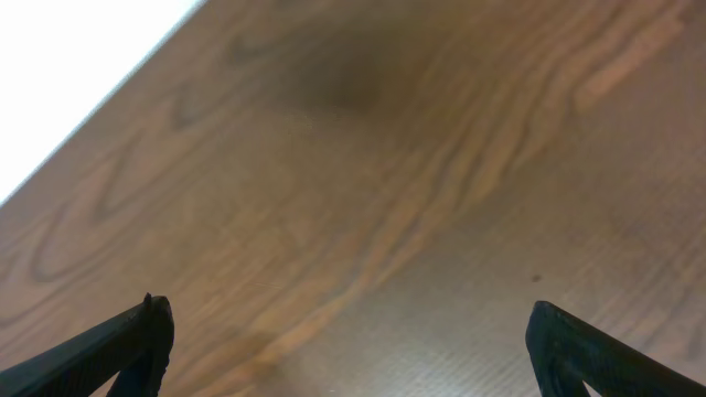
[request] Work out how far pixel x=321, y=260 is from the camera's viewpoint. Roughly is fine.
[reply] 322 millimeters
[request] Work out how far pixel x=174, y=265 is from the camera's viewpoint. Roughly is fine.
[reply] 358 millimeters
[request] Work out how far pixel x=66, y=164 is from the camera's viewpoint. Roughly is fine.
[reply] 407 millimeters
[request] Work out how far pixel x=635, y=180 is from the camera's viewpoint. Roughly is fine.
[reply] 271 millimeters
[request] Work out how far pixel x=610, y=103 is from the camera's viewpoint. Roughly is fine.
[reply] 281 millimeters
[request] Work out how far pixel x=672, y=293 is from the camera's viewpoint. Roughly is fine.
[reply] 257 millimeters
